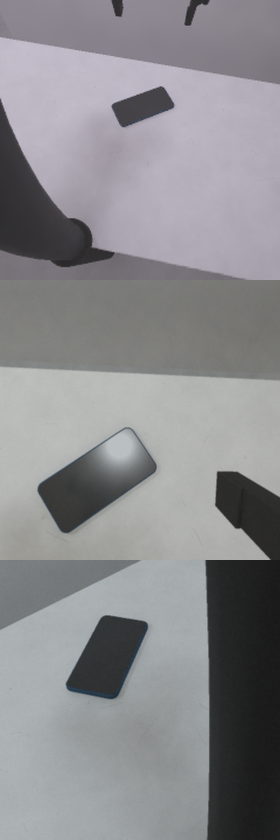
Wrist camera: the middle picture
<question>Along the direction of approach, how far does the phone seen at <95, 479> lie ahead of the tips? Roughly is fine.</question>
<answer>0.25 meters</answer>
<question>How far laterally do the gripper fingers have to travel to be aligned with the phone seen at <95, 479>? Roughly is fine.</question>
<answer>0.02 meters to the left</answer>
